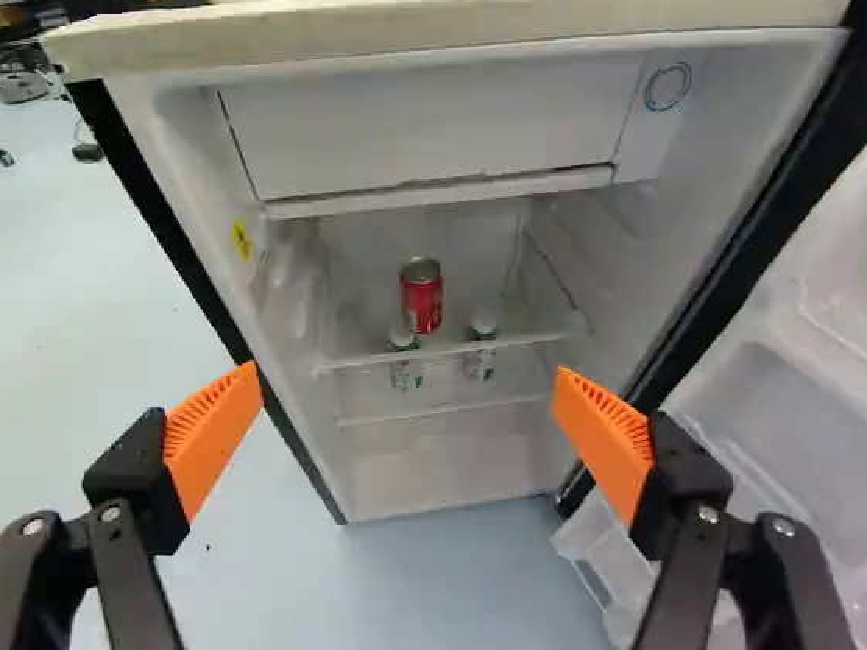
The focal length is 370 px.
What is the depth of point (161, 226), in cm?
25.6
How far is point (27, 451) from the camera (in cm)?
82.6
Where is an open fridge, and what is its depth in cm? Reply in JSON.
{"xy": [445, 39], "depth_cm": 19.6}
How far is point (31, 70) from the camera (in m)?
3.180
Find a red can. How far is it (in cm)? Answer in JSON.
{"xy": [421, 295], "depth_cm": 49.8}
